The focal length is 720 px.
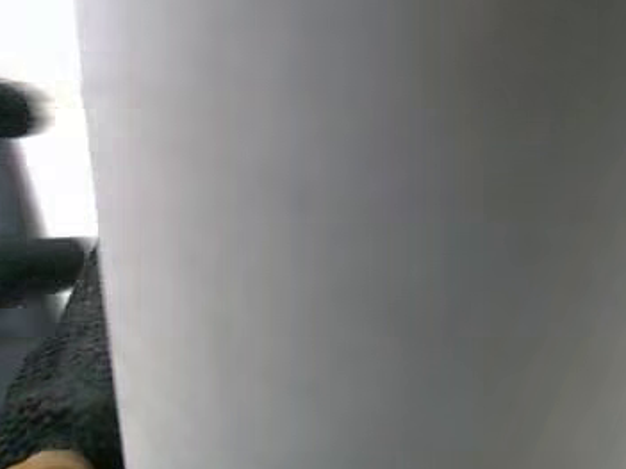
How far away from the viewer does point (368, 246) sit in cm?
5.2

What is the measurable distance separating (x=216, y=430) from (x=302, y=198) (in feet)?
0.078

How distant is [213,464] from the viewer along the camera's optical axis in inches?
2.53

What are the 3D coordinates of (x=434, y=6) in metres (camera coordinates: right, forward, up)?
(0.008, 0.045, 0.014)

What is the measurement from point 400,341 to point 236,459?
0.063 feet

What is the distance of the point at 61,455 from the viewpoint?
67mm

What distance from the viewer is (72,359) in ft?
0.229

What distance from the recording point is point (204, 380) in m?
0.061

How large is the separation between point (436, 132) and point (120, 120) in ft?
0.081

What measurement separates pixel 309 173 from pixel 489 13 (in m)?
0.016

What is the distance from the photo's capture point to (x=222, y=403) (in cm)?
6.1

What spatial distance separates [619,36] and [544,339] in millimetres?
22

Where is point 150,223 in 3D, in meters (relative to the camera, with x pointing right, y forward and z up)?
(-0.013, 0.058, 0.001)

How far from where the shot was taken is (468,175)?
0.049m

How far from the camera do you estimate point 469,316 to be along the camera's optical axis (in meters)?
0.054

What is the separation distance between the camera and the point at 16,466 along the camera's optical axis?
6.6 cm

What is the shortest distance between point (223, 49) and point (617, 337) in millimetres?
36

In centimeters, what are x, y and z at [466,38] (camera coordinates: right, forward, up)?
(1.0, 4.6, 1.2)
